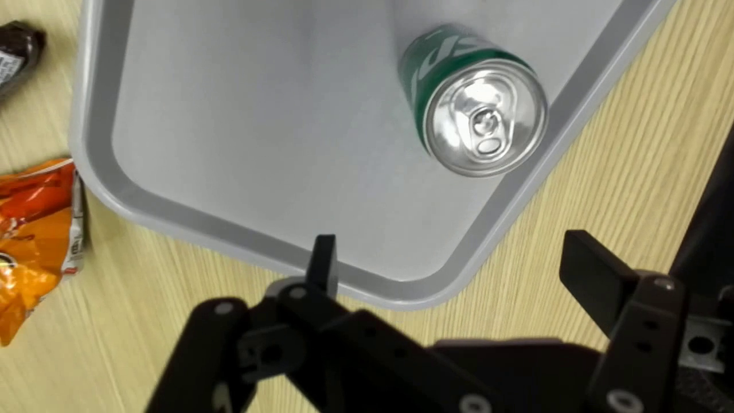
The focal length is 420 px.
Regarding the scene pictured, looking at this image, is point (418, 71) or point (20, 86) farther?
point (20, 86)

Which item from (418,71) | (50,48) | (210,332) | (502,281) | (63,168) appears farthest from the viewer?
(502,281)

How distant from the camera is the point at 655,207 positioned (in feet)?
1.061

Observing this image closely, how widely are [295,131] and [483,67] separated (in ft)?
0.512

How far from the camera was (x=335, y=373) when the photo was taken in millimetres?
95

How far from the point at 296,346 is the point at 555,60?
0.246 meters

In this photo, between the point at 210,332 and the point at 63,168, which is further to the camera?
the point at 63,168

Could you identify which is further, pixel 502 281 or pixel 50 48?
pixel 502 281

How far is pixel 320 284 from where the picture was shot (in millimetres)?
121

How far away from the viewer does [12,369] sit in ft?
1.353

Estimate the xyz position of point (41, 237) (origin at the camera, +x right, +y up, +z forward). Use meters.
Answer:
(-0.224, -0.024, 0.284)

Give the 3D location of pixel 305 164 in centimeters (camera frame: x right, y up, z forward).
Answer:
(-4.7, 2.7, 30.3)

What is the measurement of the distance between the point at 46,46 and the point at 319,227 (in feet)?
0.700

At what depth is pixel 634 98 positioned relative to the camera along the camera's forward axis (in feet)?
0.923

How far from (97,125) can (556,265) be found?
36.1cm

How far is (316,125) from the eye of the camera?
11.36 inches

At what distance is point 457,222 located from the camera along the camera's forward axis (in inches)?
12.87

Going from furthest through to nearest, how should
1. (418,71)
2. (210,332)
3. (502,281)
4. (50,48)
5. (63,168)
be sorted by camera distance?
(502,281)
(63,168)
(50,48)
(418,71)
(210,332)

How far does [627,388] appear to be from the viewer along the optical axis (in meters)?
0.071

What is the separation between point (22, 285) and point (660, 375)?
0.365 meters

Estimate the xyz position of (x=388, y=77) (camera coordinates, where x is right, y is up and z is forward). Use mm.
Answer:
(11, 81, 272)

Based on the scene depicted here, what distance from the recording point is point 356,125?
0.288 m

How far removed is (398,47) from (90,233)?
0.280 metres
